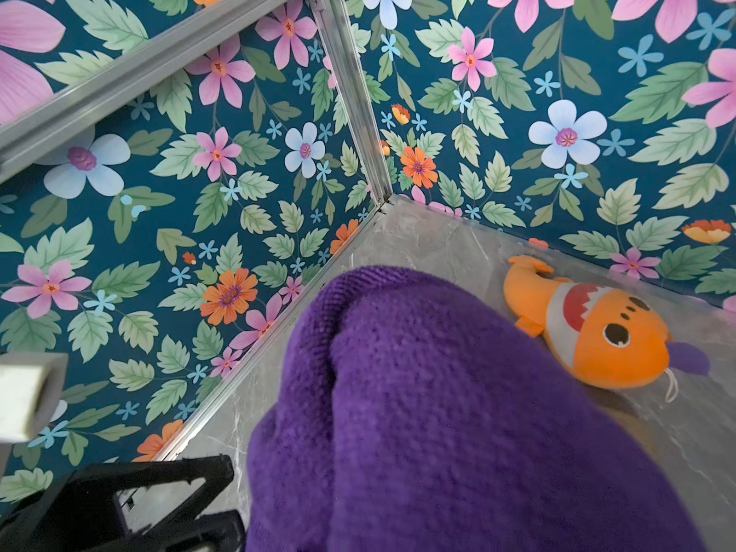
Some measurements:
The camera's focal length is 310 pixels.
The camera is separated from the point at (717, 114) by 11.6 in.
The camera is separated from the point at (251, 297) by 22.9 in.
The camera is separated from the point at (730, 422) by 13.6 in.
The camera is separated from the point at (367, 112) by 22.6 in.
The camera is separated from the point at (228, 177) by 18.3 in.
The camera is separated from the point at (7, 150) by 10.9 in.
